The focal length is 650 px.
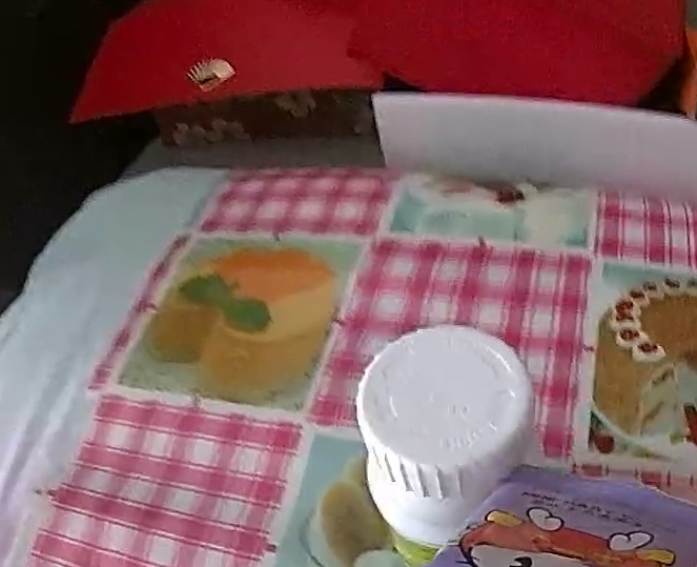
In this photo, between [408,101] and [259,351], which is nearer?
[259,351]

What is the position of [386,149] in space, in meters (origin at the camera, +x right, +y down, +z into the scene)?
(0.024, -0.098, 0.469)

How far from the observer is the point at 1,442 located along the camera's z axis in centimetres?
33.4

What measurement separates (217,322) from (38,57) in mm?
403

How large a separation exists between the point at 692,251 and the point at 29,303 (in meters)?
0.422

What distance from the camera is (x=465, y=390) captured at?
0.578 feet

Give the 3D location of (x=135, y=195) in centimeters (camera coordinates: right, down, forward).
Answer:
(-16.4, -7.3, 47.6)

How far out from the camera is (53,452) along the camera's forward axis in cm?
31.9

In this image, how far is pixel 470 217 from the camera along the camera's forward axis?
0.372 meters

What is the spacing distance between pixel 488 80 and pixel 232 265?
20.2 centimetres

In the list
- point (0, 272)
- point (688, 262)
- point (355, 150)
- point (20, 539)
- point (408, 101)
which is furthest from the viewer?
point (0, 272)

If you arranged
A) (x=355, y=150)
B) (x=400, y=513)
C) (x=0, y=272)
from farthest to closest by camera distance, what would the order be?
1. (x=0, y=272)
2. (x=355, y=150)
3. (x=400, y=513)

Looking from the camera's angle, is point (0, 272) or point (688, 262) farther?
point (0, 272)

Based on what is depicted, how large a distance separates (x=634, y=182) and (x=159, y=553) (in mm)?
360

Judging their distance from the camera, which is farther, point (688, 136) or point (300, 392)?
point (688, 136)

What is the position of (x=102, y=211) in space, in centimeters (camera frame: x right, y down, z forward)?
(-18.9, -6.2, 47.1)

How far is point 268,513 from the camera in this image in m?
0.270

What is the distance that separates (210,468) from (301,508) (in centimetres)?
5.2

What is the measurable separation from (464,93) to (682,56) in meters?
0.147

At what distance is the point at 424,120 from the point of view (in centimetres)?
44.1

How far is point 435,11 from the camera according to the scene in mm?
397

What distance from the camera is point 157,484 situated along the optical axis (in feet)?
0.958

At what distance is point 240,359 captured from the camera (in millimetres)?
335
